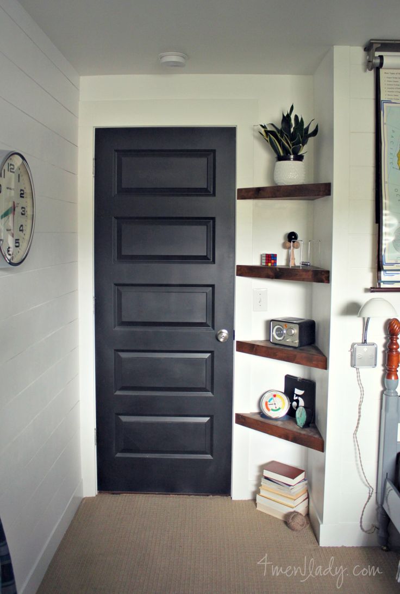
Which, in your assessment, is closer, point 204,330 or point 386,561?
point 386,561

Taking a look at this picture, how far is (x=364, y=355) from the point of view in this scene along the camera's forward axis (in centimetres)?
251

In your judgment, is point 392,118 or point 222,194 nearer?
point 392,118

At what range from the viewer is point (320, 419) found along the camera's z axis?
2730 mm

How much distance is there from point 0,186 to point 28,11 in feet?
2.67

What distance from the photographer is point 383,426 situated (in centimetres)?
252

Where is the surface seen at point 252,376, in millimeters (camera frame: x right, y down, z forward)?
(301, 456, 3008)

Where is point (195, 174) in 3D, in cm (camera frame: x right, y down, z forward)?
(-3, -68, 291)

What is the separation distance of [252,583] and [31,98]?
229cm

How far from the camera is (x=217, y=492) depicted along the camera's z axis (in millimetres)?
3051

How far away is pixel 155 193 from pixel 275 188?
0.68 metres

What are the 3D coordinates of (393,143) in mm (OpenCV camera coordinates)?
(899, -715, 2434)

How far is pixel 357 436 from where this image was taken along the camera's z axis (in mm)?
2584

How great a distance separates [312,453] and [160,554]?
3.14 feet

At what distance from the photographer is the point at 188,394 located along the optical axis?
3000mm

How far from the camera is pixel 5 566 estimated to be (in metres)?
1.51

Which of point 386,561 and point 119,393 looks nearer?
point 386,561

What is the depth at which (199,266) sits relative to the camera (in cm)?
293

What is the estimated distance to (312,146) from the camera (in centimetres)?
283

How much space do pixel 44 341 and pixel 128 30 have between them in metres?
1.41

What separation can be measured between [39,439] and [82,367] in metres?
0.75
